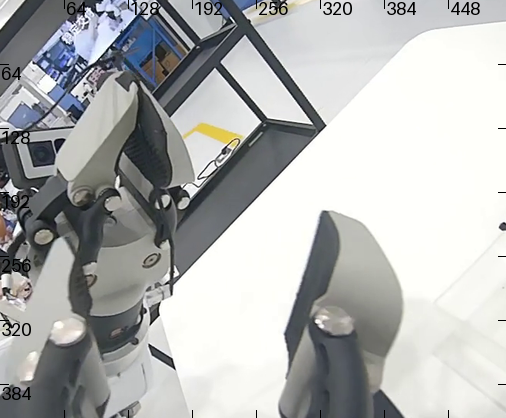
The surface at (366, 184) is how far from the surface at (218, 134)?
roughly 2.166 m
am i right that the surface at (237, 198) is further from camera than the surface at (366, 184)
yes
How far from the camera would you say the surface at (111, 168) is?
roughly 0.154 m
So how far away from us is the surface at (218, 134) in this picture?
roughly 2.536 m
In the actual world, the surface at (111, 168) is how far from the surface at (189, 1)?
roughly 3.648 m
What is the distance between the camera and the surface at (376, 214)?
roughly 0.418 m
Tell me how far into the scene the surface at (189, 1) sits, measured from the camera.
roughly 3.262 m
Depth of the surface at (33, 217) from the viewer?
roughly 0.154 m
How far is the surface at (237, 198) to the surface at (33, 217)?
roughly 0.853 m
